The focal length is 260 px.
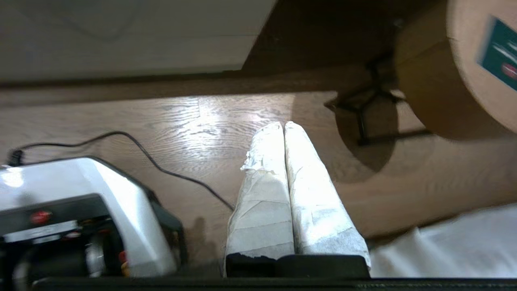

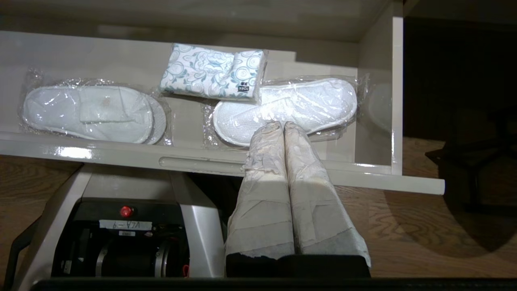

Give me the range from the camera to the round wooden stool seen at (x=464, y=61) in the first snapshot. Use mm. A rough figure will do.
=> 519 millimetres from the camera.
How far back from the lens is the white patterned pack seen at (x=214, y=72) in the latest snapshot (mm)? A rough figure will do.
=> I'd say 495 millimetres.
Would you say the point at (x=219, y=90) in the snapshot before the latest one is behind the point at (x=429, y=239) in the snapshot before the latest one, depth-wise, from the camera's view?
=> Yes.
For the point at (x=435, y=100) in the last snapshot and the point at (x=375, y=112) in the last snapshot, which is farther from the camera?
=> The point at (x=435, y=100) in the last snapshot is the farther one.
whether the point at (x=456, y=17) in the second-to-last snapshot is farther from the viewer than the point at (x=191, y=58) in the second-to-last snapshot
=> No.
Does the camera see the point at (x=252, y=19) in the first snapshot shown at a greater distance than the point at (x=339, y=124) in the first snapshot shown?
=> No.
